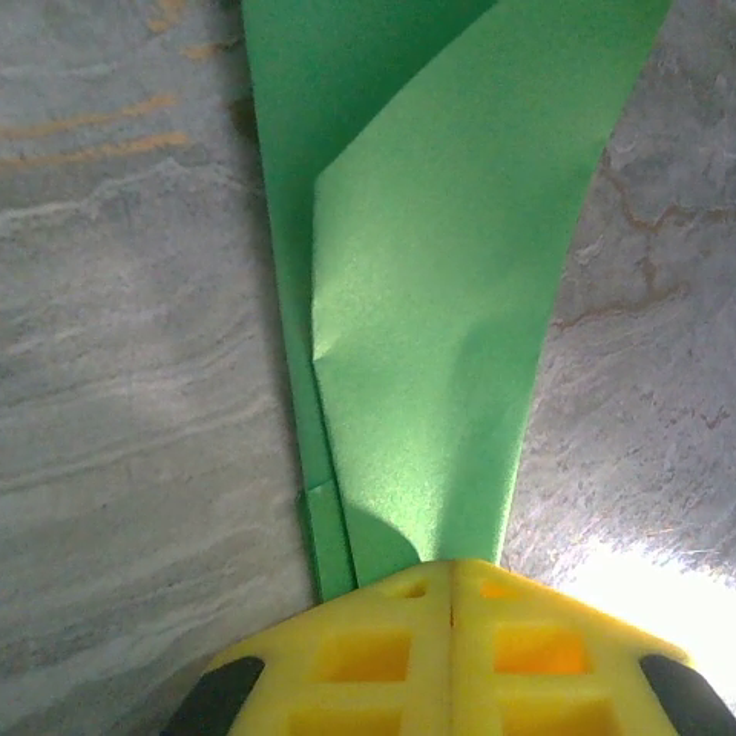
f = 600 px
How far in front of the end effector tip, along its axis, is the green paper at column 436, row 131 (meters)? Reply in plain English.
In the gripper's forward direction, the gap from the tips to the green paper at column 436, row 131 measures 0.017 m.
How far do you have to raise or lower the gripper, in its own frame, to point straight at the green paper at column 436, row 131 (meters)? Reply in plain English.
The up/down move of the end effector in its own frame that lines it up with the green paper at column 436, row 131 is 0.066 m up.
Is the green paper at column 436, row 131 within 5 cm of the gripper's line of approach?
nope
